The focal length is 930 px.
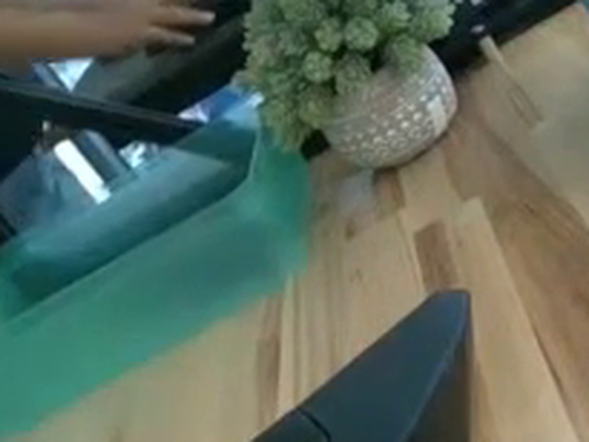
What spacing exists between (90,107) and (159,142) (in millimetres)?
55

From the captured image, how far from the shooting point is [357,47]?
574mm

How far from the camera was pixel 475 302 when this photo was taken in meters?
0.443

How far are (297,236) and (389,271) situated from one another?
0.334 feet

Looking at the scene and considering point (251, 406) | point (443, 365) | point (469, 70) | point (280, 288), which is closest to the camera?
point (443, 365)

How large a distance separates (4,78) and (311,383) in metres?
0.401

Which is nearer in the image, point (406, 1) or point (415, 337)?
point (415, 337)

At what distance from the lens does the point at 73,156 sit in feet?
2.855

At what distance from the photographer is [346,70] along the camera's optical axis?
58.2 cm

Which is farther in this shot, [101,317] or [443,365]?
[101,317]

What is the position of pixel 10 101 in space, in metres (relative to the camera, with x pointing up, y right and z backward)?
(0.090, -0.203, -0.750)

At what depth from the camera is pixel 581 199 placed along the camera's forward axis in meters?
0.460

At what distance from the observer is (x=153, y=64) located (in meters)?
1.140

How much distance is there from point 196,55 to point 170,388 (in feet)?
2.032

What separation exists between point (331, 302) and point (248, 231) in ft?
0.252

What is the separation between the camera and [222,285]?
59.7 cm

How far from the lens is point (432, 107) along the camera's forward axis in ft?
2.016

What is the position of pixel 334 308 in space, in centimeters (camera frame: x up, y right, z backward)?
(-4.8, 2.4, -52.6)

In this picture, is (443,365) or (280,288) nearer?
(443,365)

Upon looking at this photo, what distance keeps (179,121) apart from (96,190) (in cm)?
14.3

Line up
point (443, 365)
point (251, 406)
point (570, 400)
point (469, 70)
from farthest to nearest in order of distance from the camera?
point (469, 70)
point (251, 406)
point (570, 400)
point (443, 365)

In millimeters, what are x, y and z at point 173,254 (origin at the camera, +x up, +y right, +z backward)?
(-19, -67, -586)

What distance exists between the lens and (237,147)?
0.742 meters
